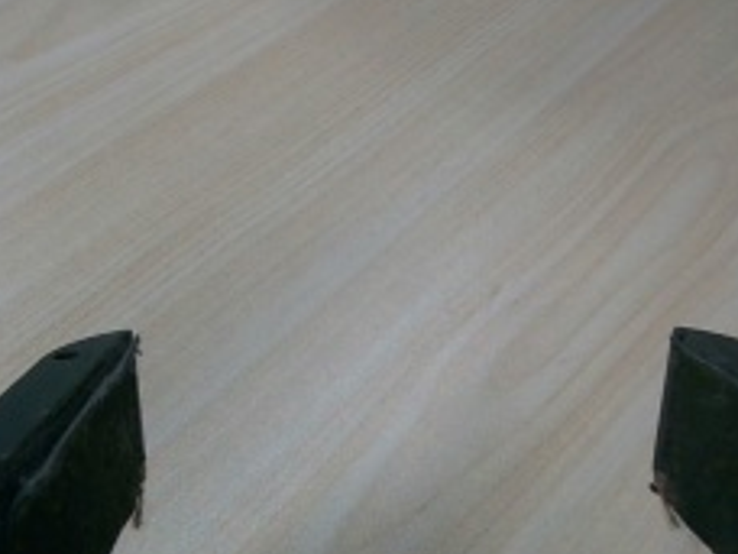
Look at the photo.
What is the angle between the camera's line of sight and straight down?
37 deg.

